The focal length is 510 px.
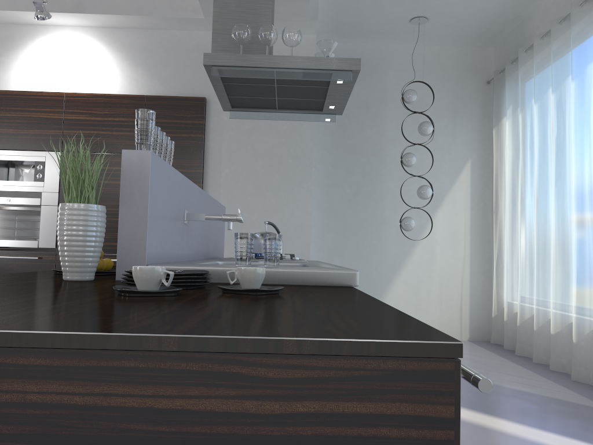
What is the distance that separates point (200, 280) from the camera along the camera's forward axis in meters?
1.43

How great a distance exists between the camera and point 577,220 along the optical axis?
13.6 ft

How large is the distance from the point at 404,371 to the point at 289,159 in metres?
4.62

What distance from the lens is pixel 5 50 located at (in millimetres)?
5205

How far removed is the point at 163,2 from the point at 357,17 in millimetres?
2012

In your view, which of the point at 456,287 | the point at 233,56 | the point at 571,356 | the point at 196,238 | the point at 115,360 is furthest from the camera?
the point at 456,287

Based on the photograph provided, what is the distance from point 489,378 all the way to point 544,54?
303cm

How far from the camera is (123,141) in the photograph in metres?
5.12

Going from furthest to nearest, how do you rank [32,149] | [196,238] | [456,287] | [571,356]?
[456,287] > [32,149] > [571,356] > [196,238]

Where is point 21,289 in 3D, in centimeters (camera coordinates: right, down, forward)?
(-68, 16, 126)

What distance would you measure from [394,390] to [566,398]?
3.56m

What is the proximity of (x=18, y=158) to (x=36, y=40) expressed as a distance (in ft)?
4.02

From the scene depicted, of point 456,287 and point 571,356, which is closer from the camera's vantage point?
point 571,356

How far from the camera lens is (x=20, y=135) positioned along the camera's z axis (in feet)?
16.7

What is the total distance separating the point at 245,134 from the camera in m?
5.21

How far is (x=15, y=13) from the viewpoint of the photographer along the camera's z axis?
4969 mm

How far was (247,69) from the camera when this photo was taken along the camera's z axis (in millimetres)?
2974

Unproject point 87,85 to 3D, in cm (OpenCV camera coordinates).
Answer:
(-211, -139, 520)

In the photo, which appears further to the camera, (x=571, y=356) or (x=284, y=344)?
(x=571, y=356)

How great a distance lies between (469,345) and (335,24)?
3847 mm

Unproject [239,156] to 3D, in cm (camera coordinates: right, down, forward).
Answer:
(-58, -67, 520)

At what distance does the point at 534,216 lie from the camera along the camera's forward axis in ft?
16.3
